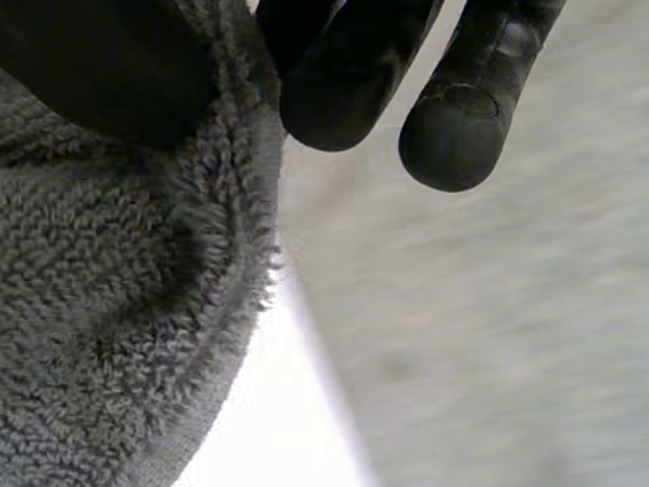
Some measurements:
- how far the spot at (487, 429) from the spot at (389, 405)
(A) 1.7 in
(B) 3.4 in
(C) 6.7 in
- B
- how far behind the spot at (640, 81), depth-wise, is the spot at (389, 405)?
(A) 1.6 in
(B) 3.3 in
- B
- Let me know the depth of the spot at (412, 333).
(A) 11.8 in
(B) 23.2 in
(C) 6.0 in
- B
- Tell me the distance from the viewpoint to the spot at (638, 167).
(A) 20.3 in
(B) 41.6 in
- A
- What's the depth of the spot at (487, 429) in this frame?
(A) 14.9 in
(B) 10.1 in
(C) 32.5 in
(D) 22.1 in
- D
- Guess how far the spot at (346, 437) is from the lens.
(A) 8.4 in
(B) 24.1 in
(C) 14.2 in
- B
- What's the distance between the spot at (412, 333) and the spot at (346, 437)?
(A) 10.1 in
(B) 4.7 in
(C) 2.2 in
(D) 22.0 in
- B
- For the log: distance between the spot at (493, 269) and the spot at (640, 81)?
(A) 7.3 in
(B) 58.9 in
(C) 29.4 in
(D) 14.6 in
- A
